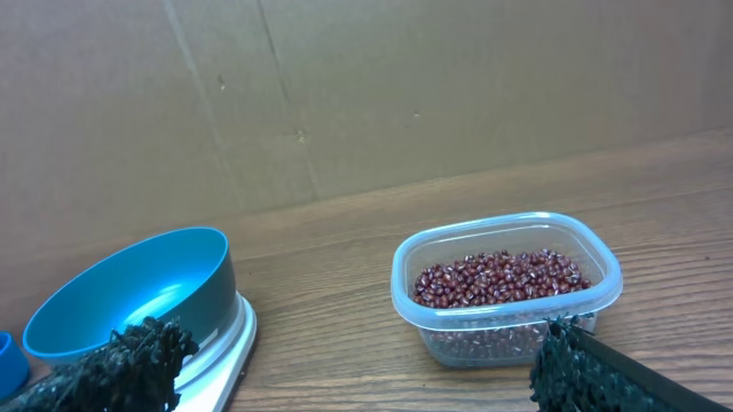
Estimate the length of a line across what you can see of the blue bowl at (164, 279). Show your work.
Physical size ~ 16.7 cm
Edges: (39, 309), (233, 279)
Size in pixels = sqrt((233 - 39)**2 + (309 - 279)**2) = 196 px
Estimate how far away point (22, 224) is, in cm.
71.9
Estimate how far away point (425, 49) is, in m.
0.535
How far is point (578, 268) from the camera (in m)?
0.295
